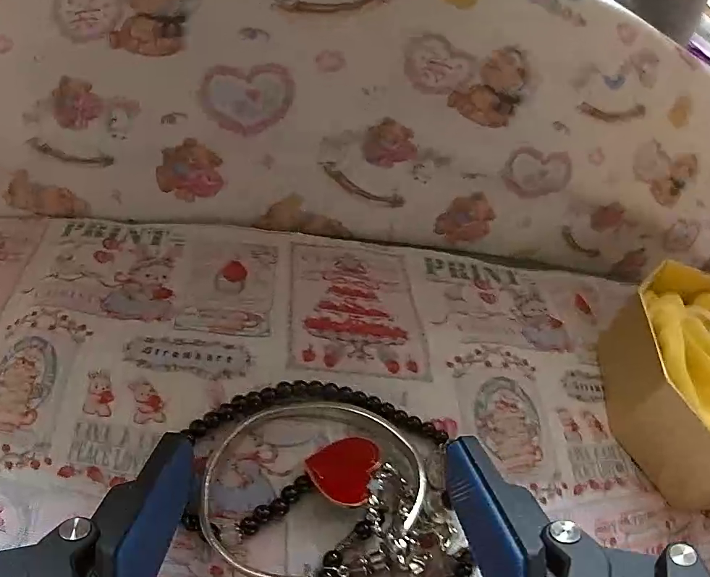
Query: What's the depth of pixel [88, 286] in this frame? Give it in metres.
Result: 0.156
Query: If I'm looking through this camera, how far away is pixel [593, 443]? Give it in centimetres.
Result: 15.6
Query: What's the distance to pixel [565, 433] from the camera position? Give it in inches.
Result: 6.1
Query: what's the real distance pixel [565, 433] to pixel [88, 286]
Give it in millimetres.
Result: 200
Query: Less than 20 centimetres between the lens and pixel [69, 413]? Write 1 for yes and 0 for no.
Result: 1
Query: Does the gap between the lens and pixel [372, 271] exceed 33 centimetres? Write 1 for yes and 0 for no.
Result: 0
